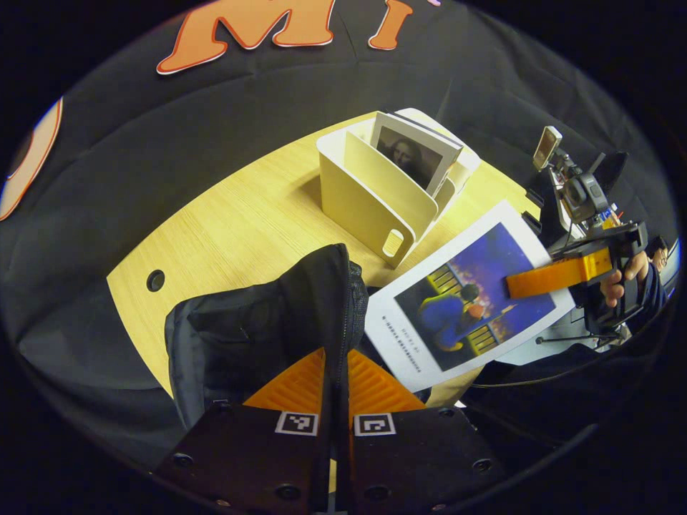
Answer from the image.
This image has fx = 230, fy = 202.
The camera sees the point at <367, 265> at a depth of 19in.
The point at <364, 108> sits 27in from the camera.
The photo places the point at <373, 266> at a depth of 19in.
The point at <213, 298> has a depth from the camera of 14in.
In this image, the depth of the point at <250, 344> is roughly 13in.
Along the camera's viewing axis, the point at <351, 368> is 4in out.
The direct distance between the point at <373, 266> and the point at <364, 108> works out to 27in.
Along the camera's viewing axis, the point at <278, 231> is 20in out.
